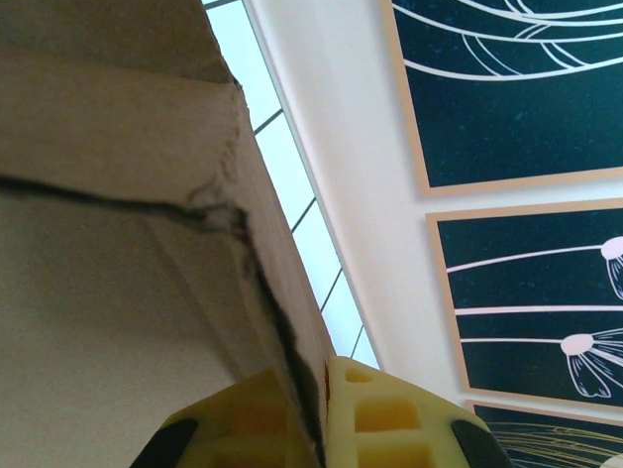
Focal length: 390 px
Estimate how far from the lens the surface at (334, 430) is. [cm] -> Maybe 6.2 cm.
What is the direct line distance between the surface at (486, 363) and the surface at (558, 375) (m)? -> Just about 0.086 m.
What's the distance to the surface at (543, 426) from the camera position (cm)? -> About 58.0 cm.
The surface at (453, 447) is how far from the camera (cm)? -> Estimated at 5.7 cm.
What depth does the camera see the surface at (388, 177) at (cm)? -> Approximately 42.4 cm.
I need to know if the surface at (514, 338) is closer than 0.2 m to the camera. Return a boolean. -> false
